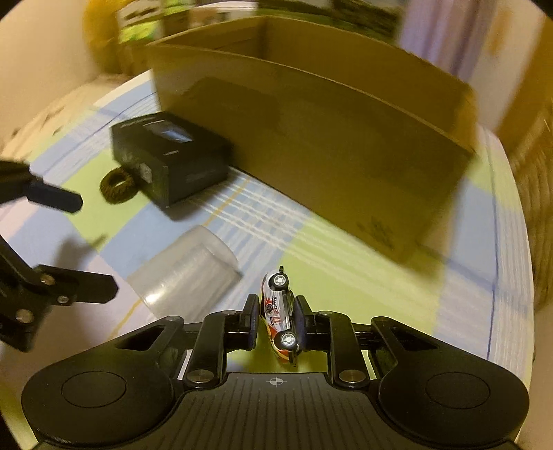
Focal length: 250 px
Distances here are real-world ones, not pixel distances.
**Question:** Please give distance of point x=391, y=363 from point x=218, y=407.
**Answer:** 5.0cm

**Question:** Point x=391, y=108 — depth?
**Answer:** 12.5cm

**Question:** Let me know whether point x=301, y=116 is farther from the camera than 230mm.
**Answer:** no

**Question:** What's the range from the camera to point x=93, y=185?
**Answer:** 24.7cm

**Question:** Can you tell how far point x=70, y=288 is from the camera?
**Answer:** 10.5cm

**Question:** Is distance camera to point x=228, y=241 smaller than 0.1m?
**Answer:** no

